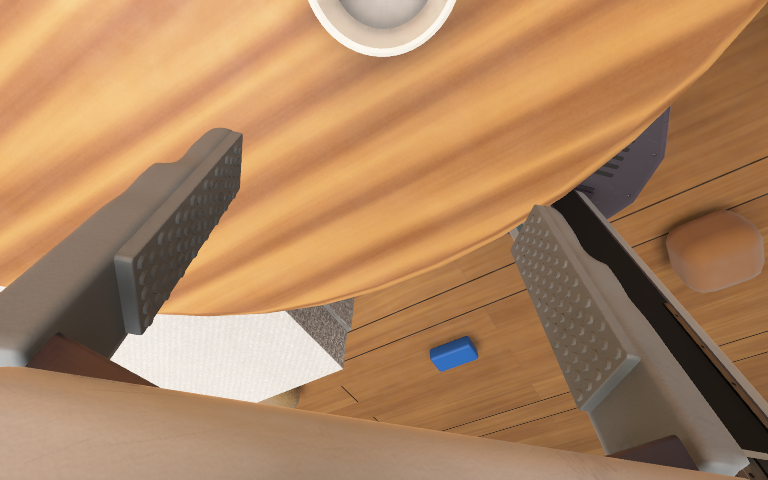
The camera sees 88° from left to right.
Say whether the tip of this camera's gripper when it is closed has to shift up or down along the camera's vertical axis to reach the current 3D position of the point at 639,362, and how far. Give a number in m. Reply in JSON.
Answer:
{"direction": "down", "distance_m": 0.043}

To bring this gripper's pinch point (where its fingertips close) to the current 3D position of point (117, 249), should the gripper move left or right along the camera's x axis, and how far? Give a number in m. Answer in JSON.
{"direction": "left", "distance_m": 0.052}

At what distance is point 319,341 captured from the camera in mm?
767

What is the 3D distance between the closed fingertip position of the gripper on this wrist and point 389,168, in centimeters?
19.5

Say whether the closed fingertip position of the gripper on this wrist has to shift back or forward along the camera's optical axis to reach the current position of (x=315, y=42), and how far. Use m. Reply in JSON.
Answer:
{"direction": "forward", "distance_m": 0.136}

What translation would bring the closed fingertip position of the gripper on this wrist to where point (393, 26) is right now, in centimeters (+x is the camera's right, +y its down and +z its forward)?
(0.5, -12.9, 12.5)

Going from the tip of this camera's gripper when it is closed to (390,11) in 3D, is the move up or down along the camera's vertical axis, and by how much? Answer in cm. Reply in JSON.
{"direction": "up", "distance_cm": 13.6}

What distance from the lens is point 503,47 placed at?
28.3 centimetres

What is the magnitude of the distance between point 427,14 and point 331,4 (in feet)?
0.187

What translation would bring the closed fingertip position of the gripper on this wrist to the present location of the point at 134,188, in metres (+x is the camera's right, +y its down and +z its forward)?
(-0.059, 0.004, -0.053)

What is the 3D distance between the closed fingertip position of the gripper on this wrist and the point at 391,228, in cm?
22.3

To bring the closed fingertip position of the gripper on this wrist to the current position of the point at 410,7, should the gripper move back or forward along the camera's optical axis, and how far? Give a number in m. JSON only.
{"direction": "forward", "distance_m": 0.119}

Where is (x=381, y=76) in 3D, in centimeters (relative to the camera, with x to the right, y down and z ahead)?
(-0.2, -12.1, 29.4)

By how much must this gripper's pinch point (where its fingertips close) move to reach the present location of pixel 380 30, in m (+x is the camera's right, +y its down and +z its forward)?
(-0.004, -0.124, 0.120)

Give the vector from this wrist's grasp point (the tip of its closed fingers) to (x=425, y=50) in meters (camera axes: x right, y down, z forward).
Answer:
(0.028, -0.119, 0.139)

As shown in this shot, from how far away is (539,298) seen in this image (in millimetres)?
130

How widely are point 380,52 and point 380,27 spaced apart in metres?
0.070

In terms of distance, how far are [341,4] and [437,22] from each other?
0.295 ft

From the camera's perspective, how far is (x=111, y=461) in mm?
37

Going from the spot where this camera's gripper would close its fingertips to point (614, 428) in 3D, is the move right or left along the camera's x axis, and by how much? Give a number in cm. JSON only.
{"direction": "right", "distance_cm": 5.2}
